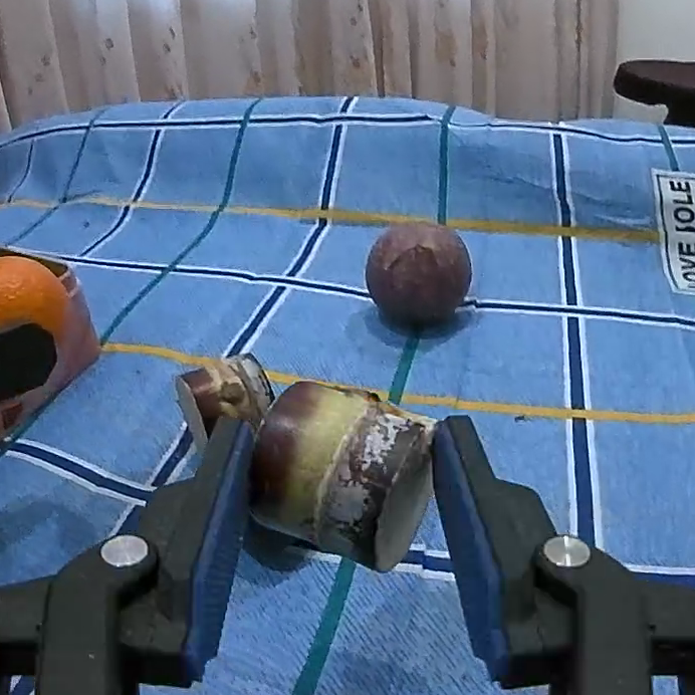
To guide a person at the camera from the dark fruit at <418, 268> to the large orange at <5, 291>, do I say go left or right?
left
If the aim is to nudge the large orange at <5, 291> so it ends up further from the dark fruit at <418, 268>, should the gripper contact the large orange at <5, 291> on its left or right side from the camera's perspective?
right
